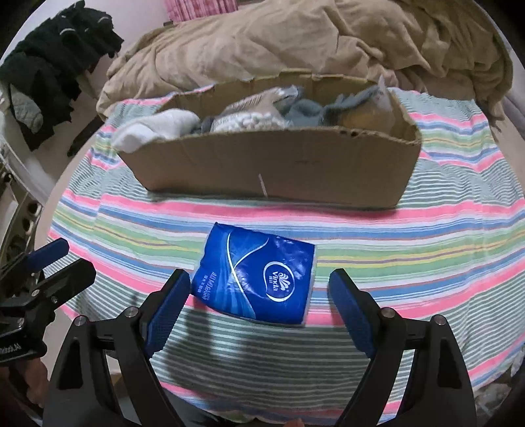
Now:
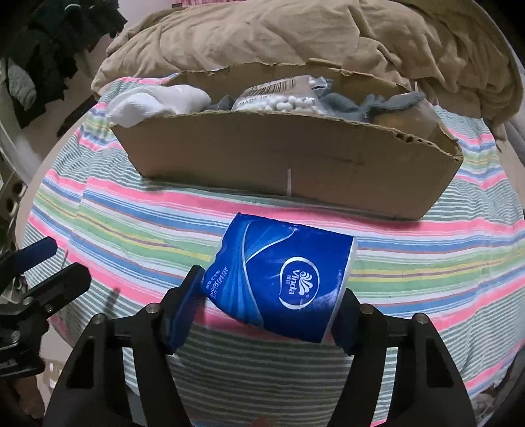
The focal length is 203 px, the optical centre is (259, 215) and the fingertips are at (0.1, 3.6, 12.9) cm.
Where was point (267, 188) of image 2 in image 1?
[248, 191]
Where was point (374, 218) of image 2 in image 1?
[349, 210]
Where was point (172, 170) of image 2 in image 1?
[170, 183]
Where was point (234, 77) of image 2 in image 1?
[219, 95]
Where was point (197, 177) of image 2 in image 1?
[192, 188]
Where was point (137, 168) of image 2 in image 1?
[143, 184]
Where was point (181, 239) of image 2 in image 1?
[179, 239]
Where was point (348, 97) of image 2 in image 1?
[317, 101]
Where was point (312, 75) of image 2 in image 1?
[282, 86]
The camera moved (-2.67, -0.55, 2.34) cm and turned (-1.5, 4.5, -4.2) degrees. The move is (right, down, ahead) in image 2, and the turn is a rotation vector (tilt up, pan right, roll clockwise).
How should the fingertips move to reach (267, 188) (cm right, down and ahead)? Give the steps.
Same point in image 1: (248, 191)
Lens distortion: small
With the camera's turn undone = (248, 191) rotated by (1.5, -4.5, 4.2) degrees = (234, 184)
Parallax in x = 234 − 267 = -33 px
Pixels from centre = 234 − 259 = -25 px
Depth = (focal length × move right − pixels from centre × move ahead) ÷ parallax = (203 × (-2.67) − (-25) × 2.34) ÷ (-33) = (-542.01 − (-58.5)) ÷ (-33) = -483.51 ÷ (-33) = 14.7 cm
Right of the camera = (x − centre x) × depth ÷ focal length = (267 − 259) × 14.7 ÷ 203 = 0.6 cm
Down from the camera = (y − centre y) × depth ÷ focal length = (188 − 215) × 14.7 ÷ 203 = -2.0 cm
Offset = (right, down, depth) − fingertips = (0.6, -2.0, 14.7) − (0.1, 3.6, 12.9) = (0.5, -5.6, 1.8) cm
Would closing now pinch that exact spot? no
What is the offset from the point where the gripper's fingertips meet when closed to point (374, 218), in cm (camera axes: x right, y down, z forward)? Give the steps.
Same point in image 1: (349, 210)
Lens distortion: too large to triangulate
Depth by eye ≈ 13.5 cm
Right of the camera ≈ 8.7 cm
Down from the camera ≈ 0.2 cm
Offset = (right, down, depth) − fingertips = (8.7, 0.2, 13.5) − (0.1, 3.6, 12.9) = (8.6, -3.4, 0.6) cm
Would closing now pinch that exact spot? no
